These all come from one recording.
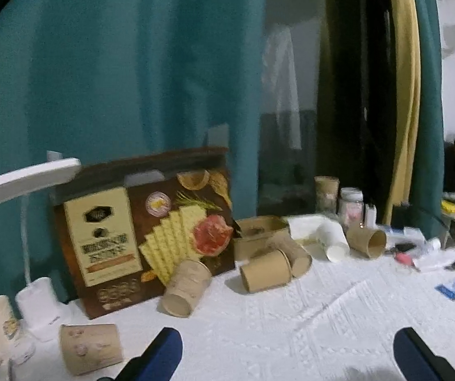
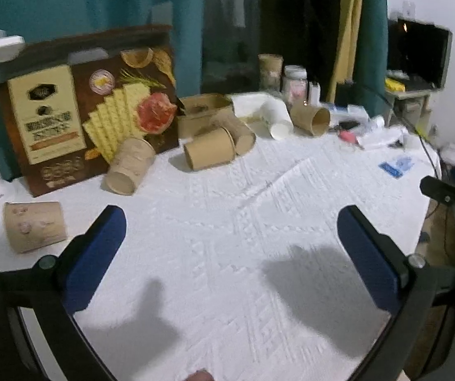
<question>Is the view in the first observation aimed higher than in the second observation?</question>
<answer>Yes.</answer>
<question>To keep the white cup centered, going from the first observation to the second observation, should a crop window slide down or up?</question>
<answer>Up.</answer>
